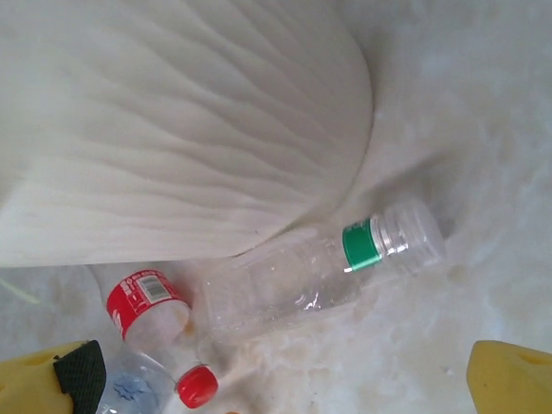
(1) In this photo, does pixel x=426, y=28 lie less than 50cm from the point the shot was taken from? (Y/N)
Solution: Y.
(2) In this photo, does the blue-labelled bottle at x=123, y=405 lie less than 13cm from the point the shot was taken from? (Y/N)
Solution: N.
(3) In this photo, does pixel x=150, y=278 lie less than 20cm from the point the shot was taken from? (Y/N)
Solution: N.
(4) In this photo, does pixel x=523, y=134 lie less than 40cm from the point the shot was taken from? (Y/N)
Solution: Y.
